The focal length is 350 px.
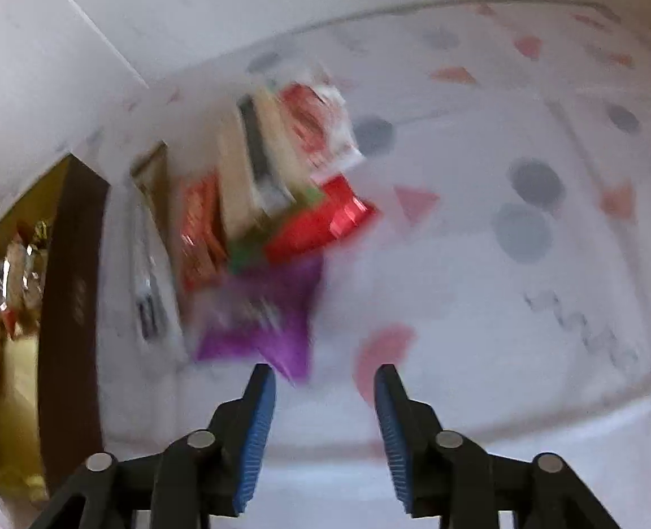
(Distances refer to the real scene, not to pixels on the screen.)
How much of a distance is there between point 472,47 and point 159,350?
0.30 m

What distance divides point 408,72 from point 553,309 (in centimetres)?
18.0

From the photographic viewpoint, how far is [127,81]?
31.1 centimetres

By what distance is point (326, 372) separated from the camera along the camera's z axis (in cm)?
15.1

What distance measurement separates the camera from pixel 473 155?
17.2cm

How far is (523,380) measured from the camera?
0.405 ft

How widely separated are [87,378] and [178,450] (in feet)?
0.55

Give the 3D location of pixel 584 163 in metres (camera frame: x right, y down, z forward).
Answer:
(0.146, -0.059, 0.149)

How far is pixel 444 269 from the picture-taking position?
153 mm

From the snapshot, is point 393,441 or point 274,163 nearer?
point 393,441

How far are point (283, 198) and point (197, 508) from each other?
0.12 meters

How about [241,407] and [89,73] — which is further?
[89,73]

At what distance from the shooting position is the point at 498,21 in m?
0.21

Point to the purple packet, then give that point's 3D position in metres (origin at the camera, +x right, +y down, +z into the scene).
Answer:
(259, 321), at (-0.033, 0.029, 0.170)

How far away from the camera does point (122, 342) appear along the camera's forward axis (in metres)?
0.19

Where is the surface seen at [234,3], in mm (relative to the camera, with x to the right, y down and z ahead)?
(-86, -251, 252)

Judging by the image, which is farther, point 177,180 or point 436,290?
point 177,180

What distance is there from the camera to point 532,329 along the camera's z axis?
13.0cm
